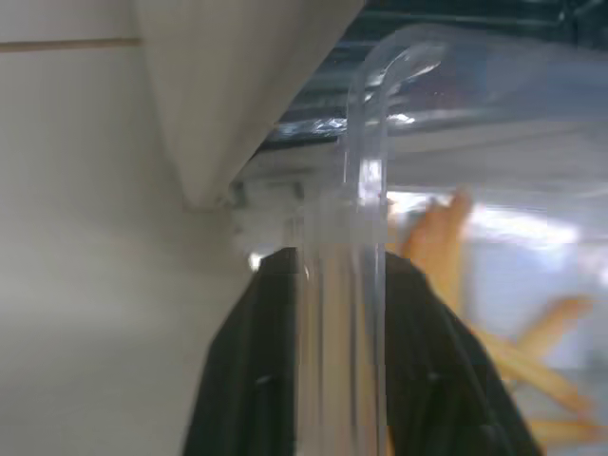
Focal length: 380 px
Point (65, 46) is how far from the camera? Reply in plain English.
It's roughly 16.2 centimeters from the lens.

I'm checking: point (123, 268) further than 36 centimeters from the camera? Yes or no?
No

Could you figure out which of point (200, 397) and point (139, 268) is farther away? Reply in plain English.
That's point (139, 268).

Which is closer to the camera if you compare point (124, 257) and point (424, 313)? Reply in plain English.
Point (424, 313) is in front.

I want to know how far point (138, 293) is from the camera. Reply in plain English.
It's 15.1 centimeters away.

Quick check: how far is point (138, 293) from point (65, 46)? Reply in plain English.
That's roughly 11.4 centimeters.

